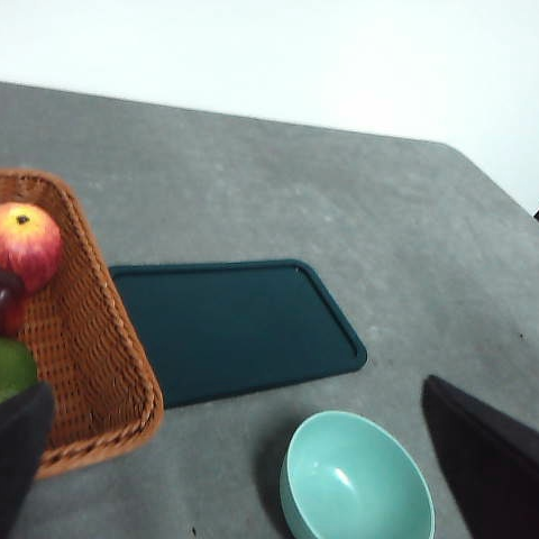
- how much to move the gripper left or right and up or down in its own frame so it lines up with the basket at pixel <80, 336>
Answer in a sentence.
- The sideways and vertical offset from the gripper's axis to the basket at pixel <80, 336> is 0.132 m to the left and 0.127 m down.
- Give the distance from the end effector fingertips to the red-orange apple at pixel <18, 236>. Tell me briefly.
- Looks like 0.337 m.
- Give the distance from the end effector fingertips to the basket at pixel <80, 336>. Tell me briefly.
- Looks like 0.326 m.
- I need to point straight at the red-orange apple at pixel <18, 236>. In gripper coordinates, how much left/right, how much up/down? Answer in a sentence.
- Go 0.176 m to the left and 0.046 m down.
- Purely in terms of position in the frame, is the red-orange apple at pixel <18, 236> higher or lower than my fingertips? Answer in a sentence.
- The red-orange apple at pixel <18, 236> is higher in the frame.
